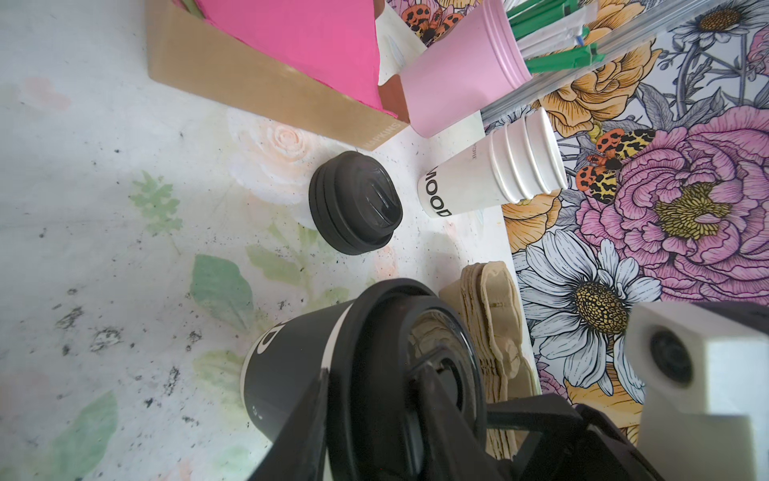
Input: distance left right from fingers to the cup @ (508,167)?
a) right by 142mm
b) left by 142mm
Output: a)
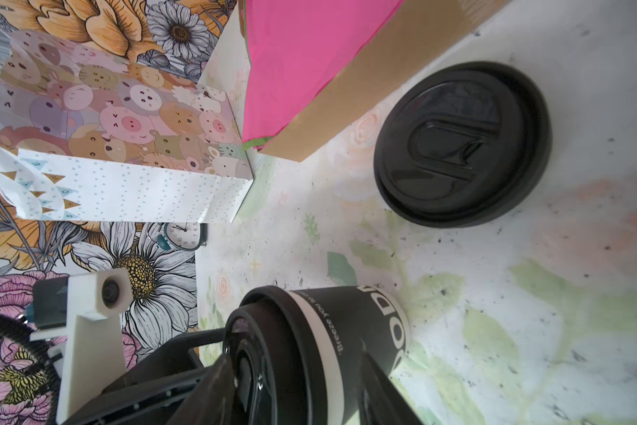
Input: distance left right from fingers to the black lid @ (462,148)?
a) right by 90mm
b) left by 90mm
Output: a)
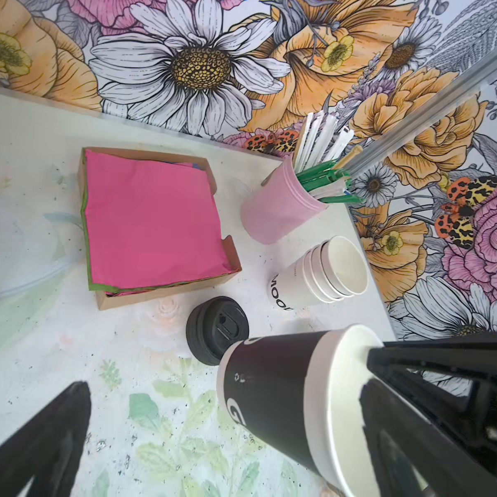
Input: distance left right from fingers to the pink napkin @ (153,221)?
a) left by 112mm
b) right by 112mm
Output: a)
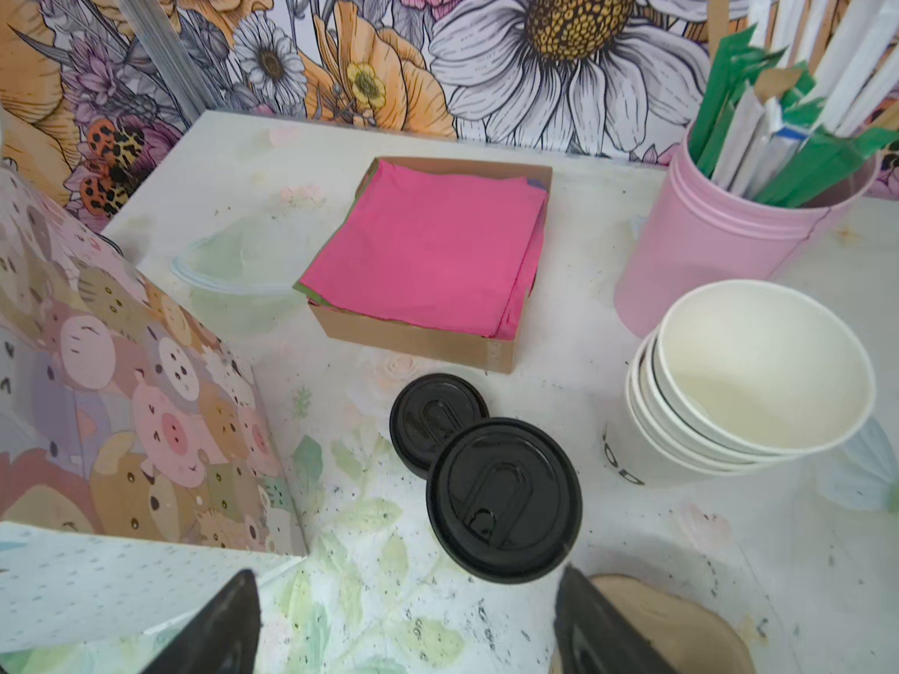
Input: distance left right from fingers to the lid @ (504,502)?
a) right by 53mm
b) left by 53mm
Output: a)
